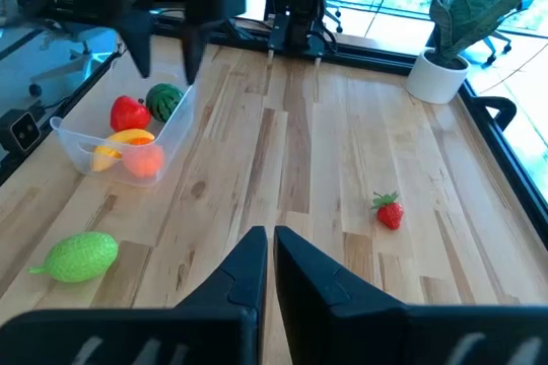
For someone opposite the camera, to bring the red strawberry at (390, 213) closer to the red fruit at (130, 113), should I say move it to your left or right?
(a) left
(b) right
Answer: b
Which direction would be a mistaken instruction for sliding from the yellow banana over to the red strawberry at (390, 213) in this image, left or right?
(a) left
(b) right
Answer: a
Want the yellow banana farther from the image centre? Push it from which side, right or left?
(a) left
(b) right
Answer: b
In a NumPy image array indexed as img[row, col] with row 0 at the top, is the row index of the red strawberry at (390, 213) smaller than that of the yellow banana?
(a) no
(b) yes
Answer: a
